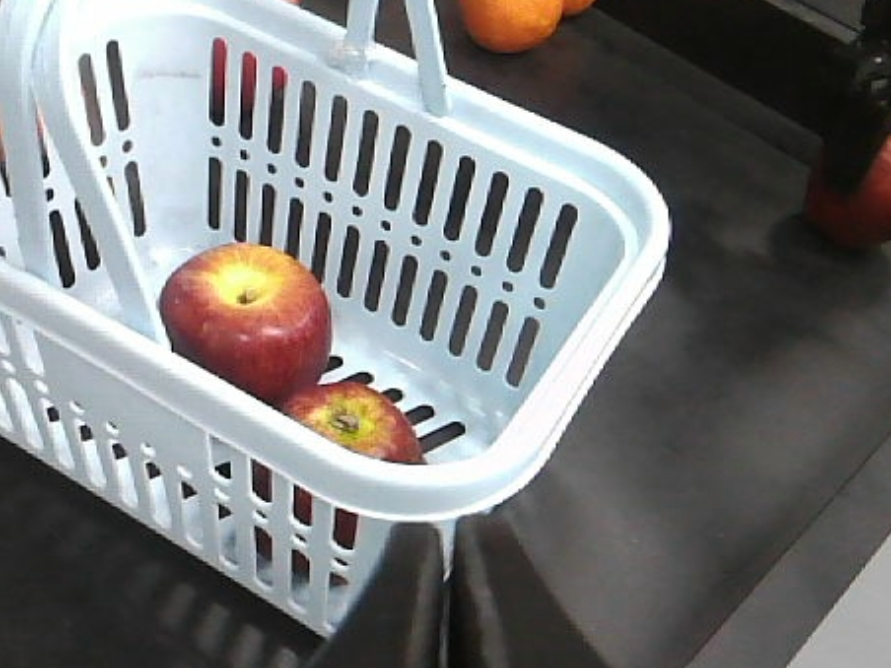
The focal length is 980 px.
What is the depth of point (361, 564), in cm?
31.9
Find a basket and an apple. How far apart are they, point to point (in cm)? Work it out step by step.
Basket: pixel (188, 115), depth ≈ 46.5 cm
Apple: pixel (245, 312), depth ≈ 40.6 cm
Difference in the image plane ≈ 10.2 cm
Depth difference = 46.5 − 40.6 = 5.9 cm
Straight-line distance = √(difference in the image plane² + depth difference²) = √(10.2² + 5.9²) = 11.8 cm
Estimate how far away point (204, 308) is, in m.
0.41
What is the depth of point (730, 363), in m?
0.54
